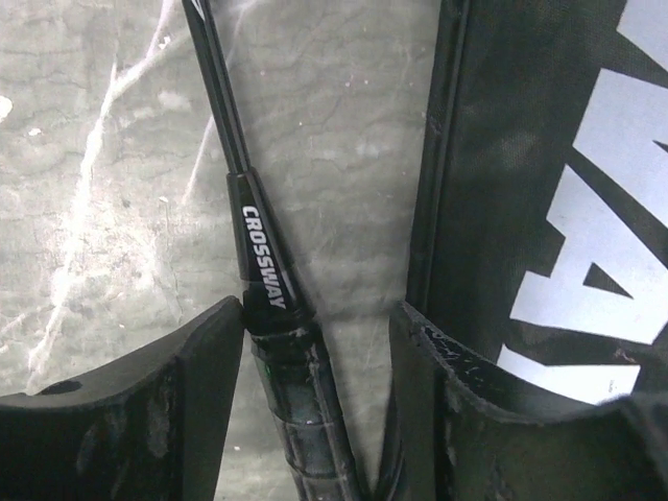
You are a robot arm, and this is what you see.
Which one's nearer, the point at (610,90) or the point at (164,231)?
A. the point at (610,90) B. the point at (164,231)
A
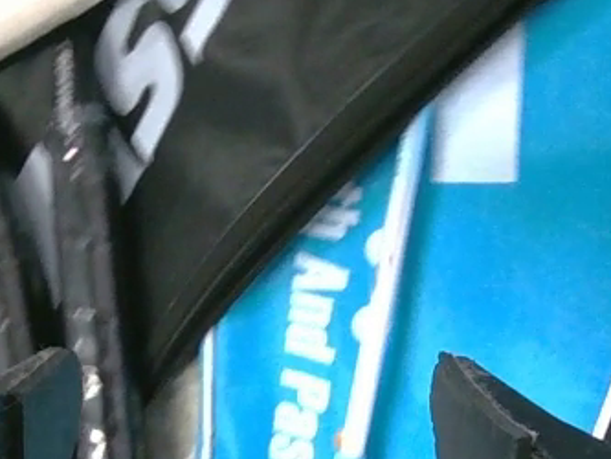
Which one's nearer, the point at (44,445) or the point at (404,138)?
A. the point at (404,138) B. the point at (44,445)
B
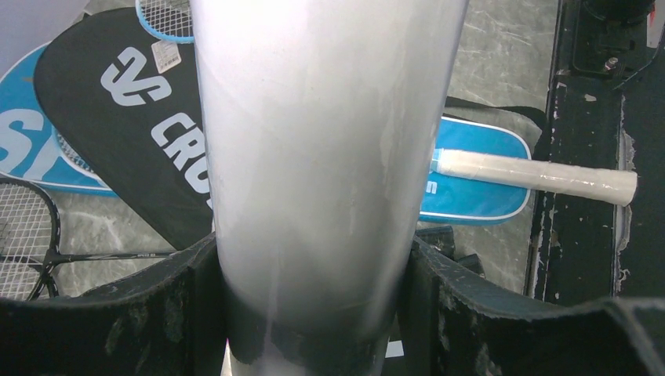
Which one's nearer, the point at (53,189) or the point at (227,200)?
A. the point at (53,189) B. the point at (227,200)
B
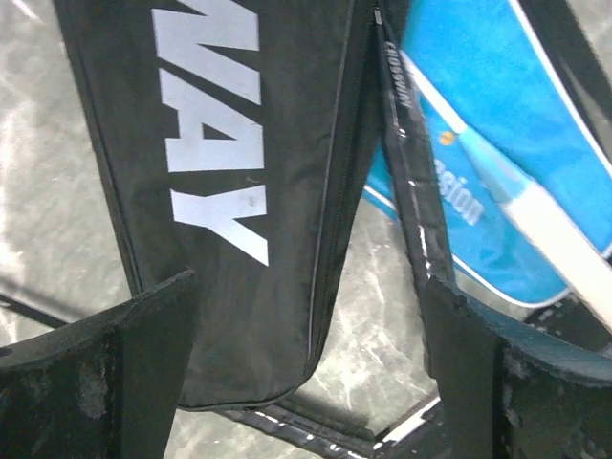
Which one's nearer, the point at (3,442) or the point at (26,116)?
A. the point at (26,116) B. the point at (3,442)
B
